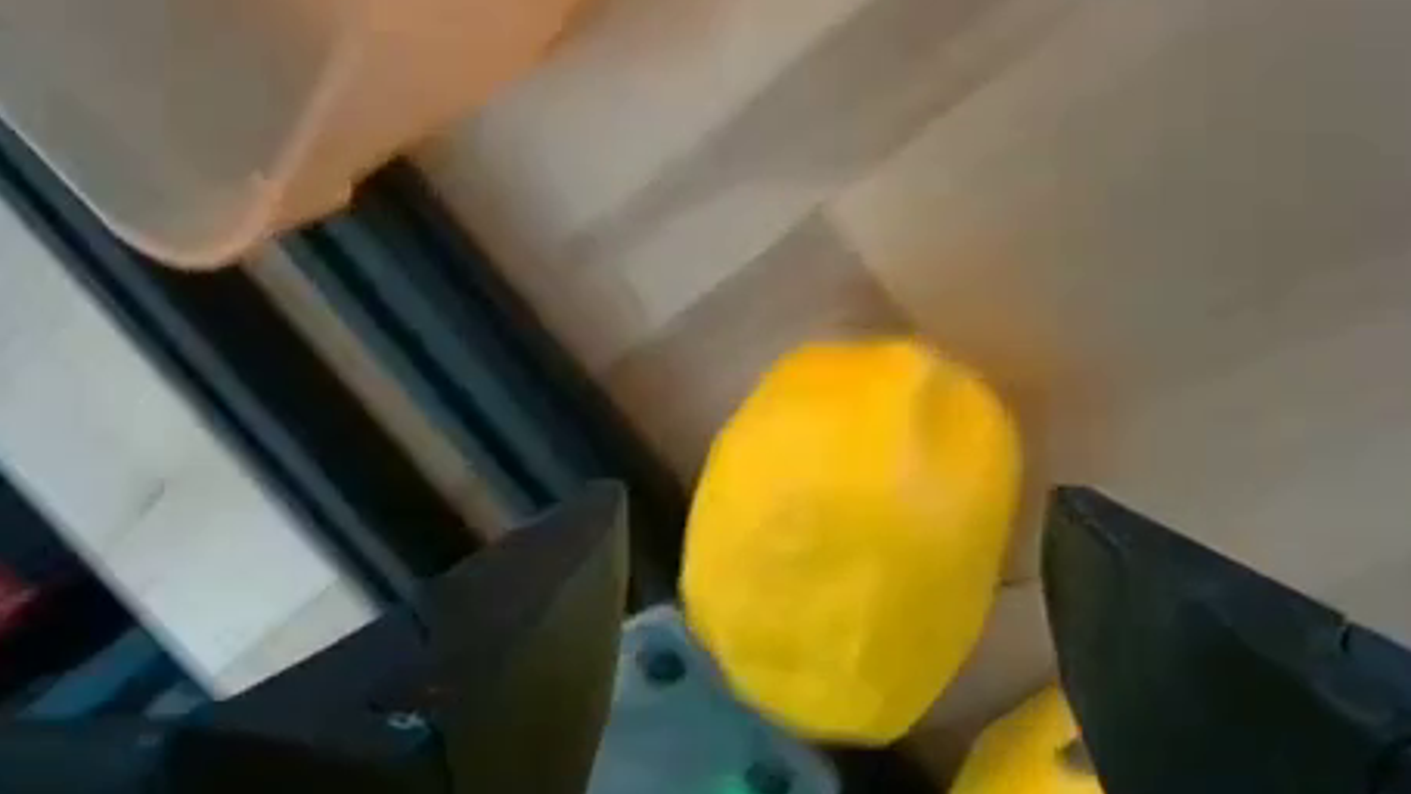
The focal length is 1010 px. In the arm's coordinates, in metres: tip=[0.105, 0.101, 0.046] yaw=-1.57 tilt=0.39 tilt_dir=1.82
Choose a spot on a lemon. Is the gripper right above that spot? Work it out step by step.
Lemon: pixel (851, 522)
Where the gripper would land: (892, 380)
Gap right in the picture ~ -0.002 m
Gap up in the picture ~ -0.017 m
Picture right, in the arm's axes = (cos(yaw), sin(yaw)) = (cos(-1.57), sin(-1.57)) = (0.001, -1.000)
Picture up, in the arm's axes = (-sin(yaw), cos(yaw)) = (1.000, 0.001)
Move = gap right * picture right + gap up * picture up = -0.002 * (0.001, -1.000) + (-0.017) * (1.000, 0.001) = (-0.017, 0.002) m
New position = tip + move = (0.105, 0.101) + (-0.017, 0.002) = (0.088, 0.103) m
Length of the move = sqrt((-0.017)**2 + 0.002**2) = 0.017 m
Lined up (within 0.02 m)? 0.017 < 0.02, so yes
